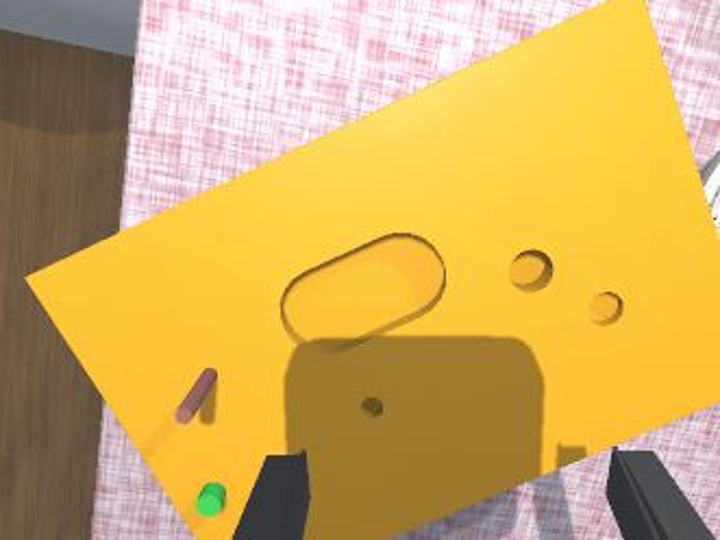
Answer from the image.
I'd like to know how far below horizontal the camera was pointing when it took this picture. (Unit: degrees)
76
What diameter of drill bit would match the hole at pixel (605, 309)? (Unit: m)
0.01
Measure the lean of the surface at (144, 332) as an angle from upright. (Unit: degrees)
90
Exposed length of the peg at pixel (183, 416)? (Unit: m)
0.03
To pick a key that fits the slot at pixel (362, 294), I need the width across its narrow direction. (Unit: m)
0.03
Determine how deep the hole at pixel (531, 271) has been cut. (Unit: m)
0.01
